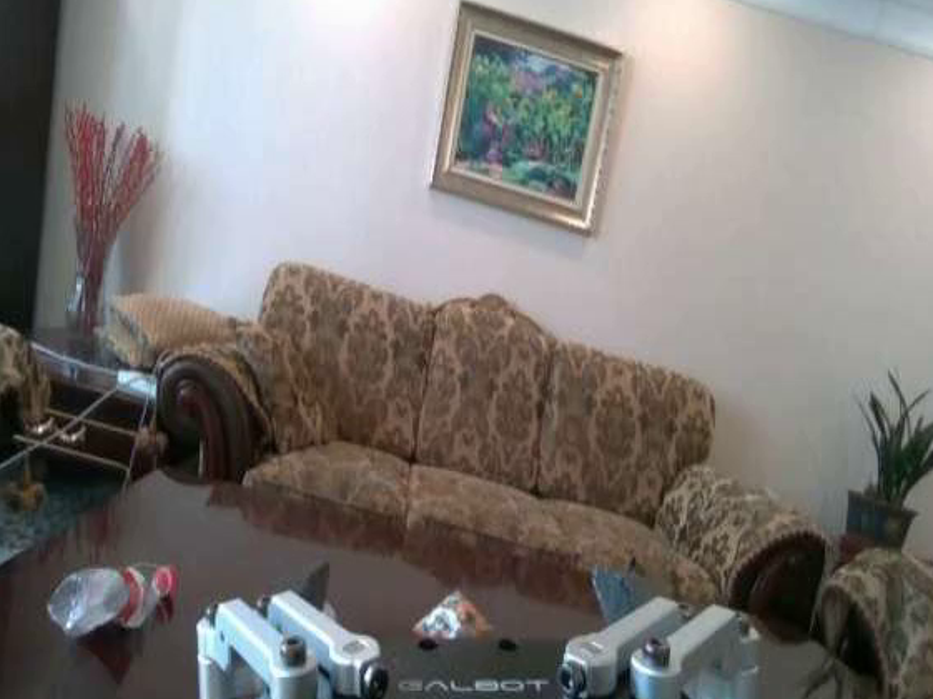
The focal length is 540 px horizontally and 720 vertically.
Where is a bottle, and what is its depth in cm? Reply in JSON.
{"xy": [92, 598], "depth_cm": 68.7}
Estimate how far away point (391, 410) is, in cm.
234.9
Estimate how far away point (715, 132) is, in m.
2.629
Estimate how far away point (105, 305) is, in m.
2.627
